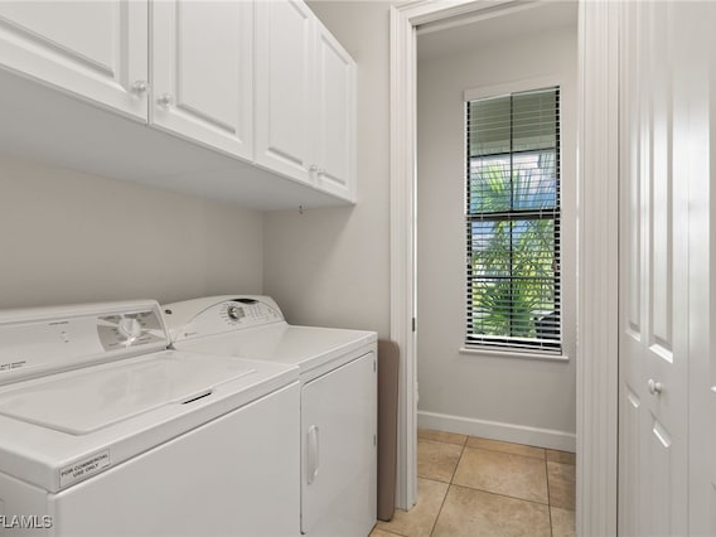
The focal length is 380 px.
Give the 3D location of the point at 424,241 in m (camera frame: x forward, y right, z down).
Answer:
(2.92, 0.51, -0.21)

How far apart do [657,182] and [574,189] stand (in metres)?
1.63

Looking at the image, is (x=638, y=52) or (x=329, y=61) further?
(x=329, y=61)

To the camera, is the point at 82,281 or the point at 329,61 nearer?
the point at 82,281

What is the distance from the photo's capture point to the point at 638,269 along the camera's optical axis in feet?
3.91

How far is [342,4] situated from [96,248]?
66.7 inches

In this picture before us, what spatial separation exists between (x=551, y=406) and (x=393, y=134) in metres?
2.04

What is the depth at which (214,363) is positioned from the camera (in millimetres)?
1134

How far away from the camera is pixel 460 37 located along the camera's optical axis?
8.62 feet

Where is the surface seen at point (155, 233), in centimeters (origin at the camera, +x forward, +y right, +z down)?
(159, -82, -14)

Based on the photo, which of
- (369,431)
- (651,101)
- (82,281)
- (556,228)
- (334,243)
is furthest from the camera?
(556,228)

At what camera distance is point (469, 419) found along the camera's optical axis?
2.75m

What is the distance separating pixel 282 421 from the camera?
1057 millimetres

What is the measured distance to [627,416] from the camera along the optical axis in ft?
4.59

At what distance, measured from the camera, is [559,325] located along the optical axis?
255 cm

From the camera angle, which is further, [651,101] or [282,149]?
[282,149]

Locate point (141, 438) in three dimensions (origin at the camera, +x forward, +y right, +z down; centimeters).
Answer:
(68, -38, 30)

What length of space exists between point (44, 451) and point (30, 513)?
87mm

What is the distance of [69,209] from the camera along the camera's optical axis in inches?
51.0

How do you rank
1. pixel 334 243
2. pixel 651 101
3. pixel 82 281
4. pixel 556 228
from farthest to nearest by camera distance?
pixel 556 228 > pixel 334 243 > pixel 82 281 > pixel 651 101

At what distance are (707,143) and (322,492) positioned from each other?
1.37 meters

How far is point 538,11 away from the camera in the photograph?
7.80ft

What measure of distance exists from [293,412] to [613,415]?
1.29 meters
